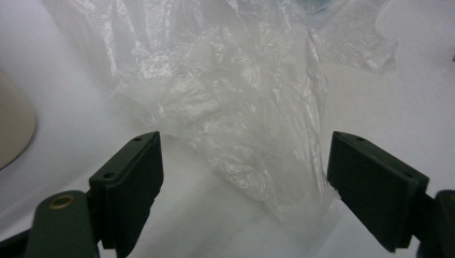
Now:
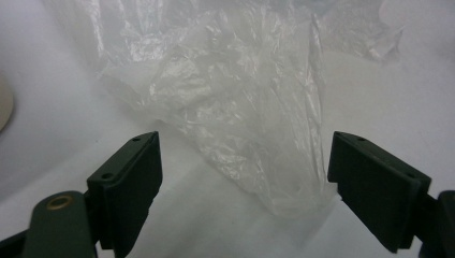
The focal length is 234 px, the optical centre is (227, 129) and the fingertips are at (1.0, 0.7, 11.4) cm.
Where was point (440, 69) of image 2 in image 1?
[436, 77]
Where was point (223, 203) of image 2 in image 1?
[232, 212]
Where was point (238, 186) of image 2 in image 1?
[246, 195]
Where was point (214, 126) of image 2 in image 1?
[221, 137]
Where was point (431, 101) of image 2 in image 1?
[429, 109]
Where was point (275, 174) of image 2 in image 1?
[281, 182]
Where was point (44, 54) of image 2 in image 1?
[62, 75]
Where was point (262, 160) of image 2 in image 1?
[268, 169]
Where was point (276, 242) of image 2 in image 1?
[282, 248]
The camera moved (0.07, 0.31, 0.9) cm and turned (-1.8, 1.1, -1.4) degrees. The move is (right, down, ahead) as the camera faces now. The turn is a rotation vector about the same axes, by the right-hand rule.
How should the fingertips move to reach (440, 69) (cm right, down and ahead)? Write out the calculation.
Match in image 1: (436, 77)
Lens distortion: small
Corrected for the turn = (436, 77) rotated by (1.8, -1.1, 1.4) degrees = (431, 75)
Shift in x = 431 - 440 = -9 px, too small to triangulate
Depth by eye ~ 18.9 cm
Right of the camera ~ 17.4 cm
Down from the camera ~ -4.9 cm
From the fingertips = (right, down, depth) - fingertips = (17.4, -4.9, 18.9) - (1.0, 0.7, 11.4) = (16.4, -5.6, 7.5) cm
Would closing now pinch that exact spot? no
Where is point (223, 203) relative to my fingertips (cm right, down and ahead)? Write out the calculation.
Match in image 1: (232, 212)
Lens distortion: small
Corrected for the turn = (232, 212) rotated by (1.8, -1.1, 1.4) degrees = (226, 204)
Shift in x = 226 - 223 = 3 px, too small to triangulate
Depth by eye ~ 12.5 cm
Right of the camera = (x - centre x) * depth / focal length = (223 - 227) * 12.5 / 234 = -0.2 cm
Down from the camera = (y - centre y) * depth / focal length = (203 - 129) * 12.5 / 234 = 4.0 cm
From the fingertips = (right, down, depth) - fingertips = (-0.2, 4.0, 12.5) - (1.0, 0.7, 11.4) = (-1.2, 3.3, 1.1) cm
Would closing now pinch that exact spot? no
